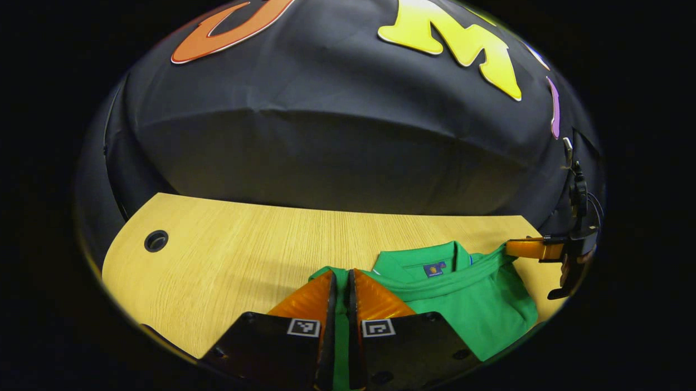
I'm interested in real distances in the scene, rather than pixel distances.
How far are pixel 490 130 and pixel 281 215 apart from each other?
0.399 metres

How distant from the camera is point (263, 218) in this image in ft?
0.806

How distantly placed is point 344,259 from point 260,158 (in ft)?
0.632

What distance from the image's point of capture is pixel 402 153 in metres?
0.244

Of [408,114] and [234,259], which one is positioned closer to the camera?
[234,259]

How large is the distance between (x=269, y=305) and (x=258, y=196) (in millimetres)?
196

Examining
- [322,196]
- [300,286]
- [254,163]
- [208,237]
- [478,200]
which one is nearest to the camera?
[300,286]

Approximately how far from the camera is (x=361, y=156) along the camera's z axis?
0.793 feet

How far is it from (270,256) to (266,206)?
0.115 metres

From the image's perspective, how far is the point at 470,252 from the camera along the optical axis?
0.230 metres

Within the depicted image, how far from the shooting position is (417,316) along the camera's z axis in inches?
2.48

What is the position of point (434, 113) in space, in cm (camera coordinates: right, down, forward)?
(12.4, -13.5, 20.9)

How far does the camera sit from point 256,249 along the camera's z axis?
18.9cm

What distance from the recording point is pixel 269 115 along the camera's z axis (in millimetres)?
194

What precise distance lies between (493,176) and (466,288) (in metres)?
0.272

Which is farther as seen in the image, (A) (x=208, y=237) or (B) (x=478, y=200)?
(B) (x=478, y=200)

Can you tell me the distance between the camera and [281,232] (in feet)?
0.738

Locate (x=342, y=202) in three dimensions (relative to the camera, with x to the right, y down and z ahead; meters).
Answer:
(-0.008, 0.012, 0.287)

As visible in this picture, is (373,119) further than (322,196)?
No

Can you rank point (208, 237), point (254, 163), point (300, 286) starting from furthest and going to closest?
point (254, 163), point (208, 237), point (300, 286)

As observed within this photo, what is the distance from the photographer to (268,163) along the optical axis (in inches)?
9.23

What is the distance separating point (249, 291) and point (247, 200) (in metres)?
0.183

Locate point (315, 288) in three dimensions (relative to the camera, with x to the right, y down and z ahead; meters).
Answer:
(-0.022, 0.073, 0.107)
